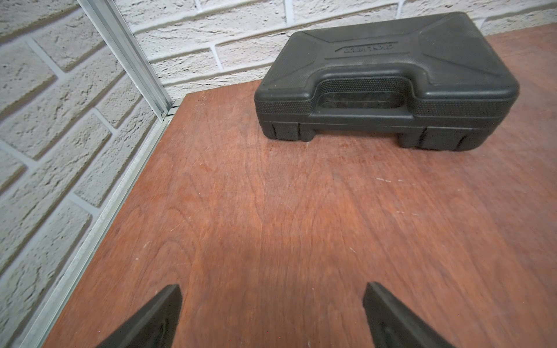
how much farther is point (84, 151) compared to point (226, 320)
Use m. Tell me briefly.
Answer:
0.082 m.
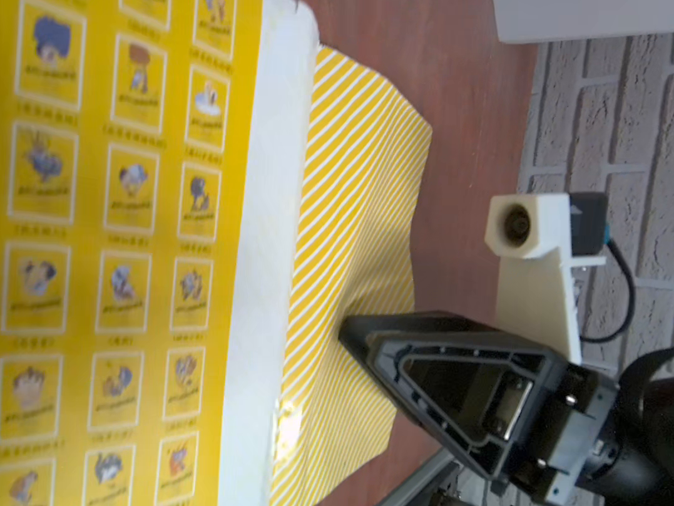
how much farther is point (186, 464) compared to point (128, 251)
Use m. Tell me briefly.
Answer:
0.031 m.
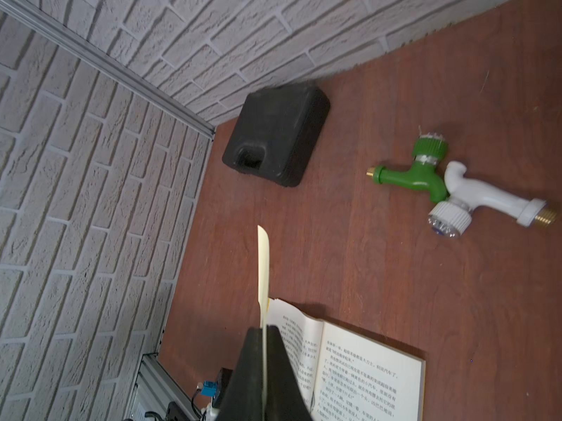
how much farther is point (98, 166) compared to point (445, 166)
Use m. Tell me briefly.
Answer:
0.279 m.
